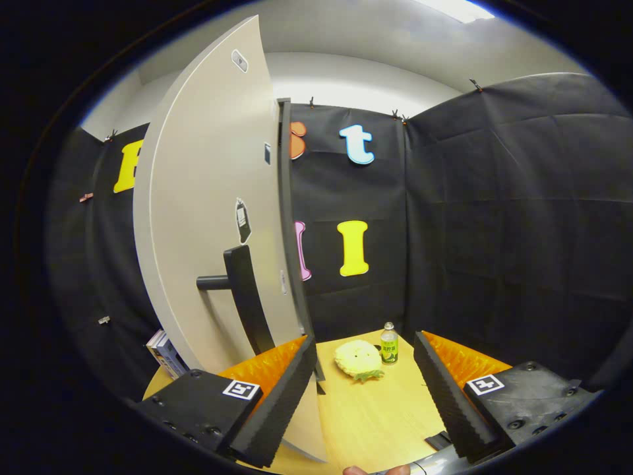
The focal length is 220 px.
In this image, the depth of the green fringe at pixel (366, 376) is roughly 53 cm.
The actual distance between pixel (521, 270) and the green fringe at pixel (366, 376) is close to 67 cm.
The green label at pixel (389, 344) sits 59 cm from the camera.
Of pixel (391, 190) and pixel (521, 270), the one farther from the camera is pixel (391, 190).
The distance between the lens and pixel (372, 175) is 95 cm.
